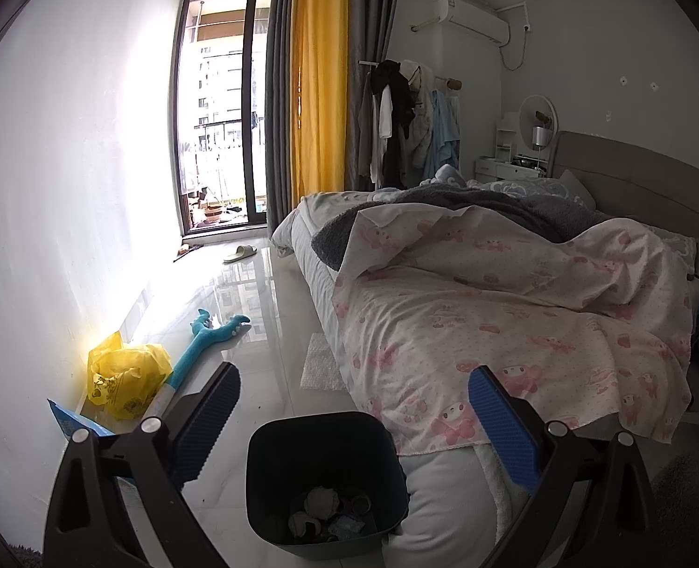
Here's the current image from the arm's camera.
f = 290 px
For the log: distance between the point at (196,291) and the point at (498,292)? In feet, please. Tell me briefly.
Approximately 4.8 feet.
In terms of depth, which comes first from the camera: the point at (361,175) or the point at (196,291)? Tell me briefly.
Looks like the point at (196,291).
what depth is the point at (521,440) at
In feet, please. Tell me briefly.
The point at (521,440) sits about 0.2 feet away.
Estimate the camera's range to the point at (575,134). In feet, please. Tell me briefly.
The depth is 5.1 feet.
Depth reading at the point at (498,292)? In feet, please. Tell me briefly.
It's about 1.5 feet away.
the depth at the point at (191,371)? In feet, please. Tell me briefly.
Maybe 2.9 feet.
How far does the point at (424,170) lie from the point of view of this shot? In feet, please. Tell me briefly.
7.3 feet.
For the log: distance between the point at (575,134) and the point at (191,371)? In feet, please. Tell me briefly.
About 9.6 feet.
